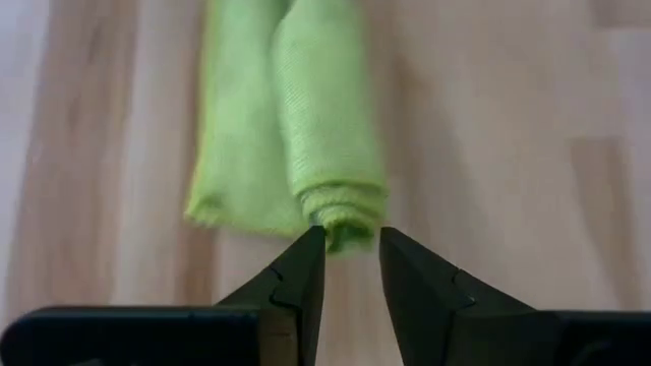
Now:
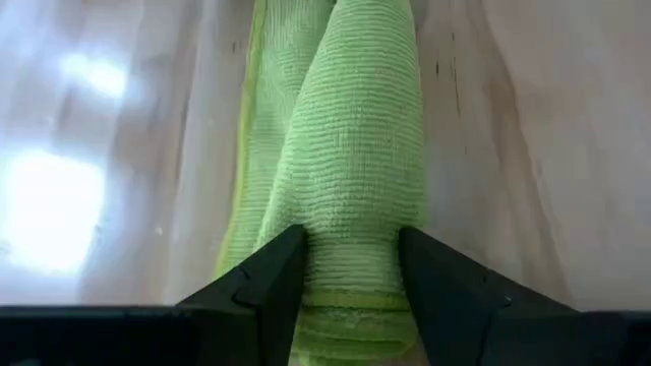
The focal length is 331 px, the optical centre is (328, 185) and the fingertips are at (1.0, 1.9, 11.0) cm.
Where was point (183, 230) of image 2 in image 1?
[137, 159]
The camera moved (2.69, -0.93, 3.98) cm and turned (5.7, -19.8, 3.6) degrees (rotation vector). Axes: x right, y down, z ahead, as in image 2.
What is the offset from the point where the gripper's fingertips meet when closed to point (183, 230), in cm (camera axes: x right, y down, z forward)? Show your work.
Match in image 1: (137, 159)
Lens distortion: small
With the camera's turn undone = (137, 159) rotated by (-5.7, 19.8, -3.6) degrees = (269, 201)
Shift in x = 269 - 183 = 86 px
Pixels from centre = 269 - 328 = -59 px
Depth = (focal length · move right - pixels from centre · move ahead) / shift = (331 · 2.69 - (-59) · 3.98) / 86 = (890.39 - (-234.82)) / 86 = 1125.21 / 86 = 13.1 cm
Right of the camera = (x - centre x) · depth / focal length = (183 - 328) · 13.1 / 331 = -5.7 cm
Down from the camera = (y - centre y) · depth / focal length = (230 - 185) · 13.1 / 331 = 1.8 cm
Offset = (right, down, depth) - fingertips = (-5.7, 1.8, 13.1) - (1.0, 1.9, 11.0) = (-6.7, -0.1, 2.1) cm
Would the fingertips close on that exact spot? no
